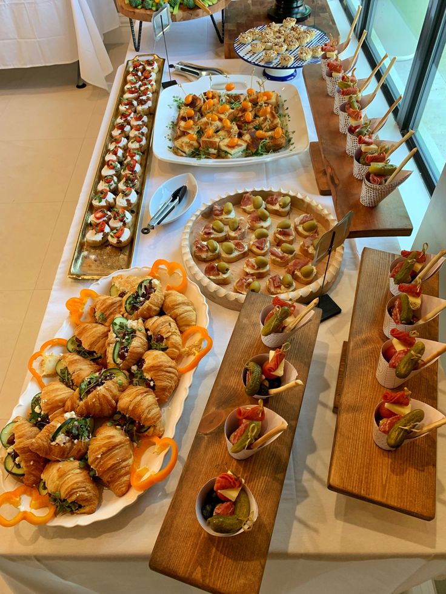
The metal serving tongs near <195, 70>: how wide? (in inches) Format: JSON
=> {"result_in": 1.6}
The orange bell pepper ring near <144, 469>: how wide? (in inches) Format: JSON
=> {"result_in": 2.2}
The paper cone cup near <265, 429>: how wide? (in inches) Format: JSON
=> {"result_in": 3.0}
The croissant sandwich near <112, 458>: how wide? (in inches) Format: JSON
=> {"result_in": 2.3}
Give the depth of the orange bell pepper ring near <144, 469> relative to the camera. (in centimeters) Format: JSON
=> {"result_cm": 80.7}
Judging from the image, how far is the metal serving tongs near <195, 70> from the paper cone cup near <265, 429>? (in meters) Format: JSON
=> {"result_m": 1.175}
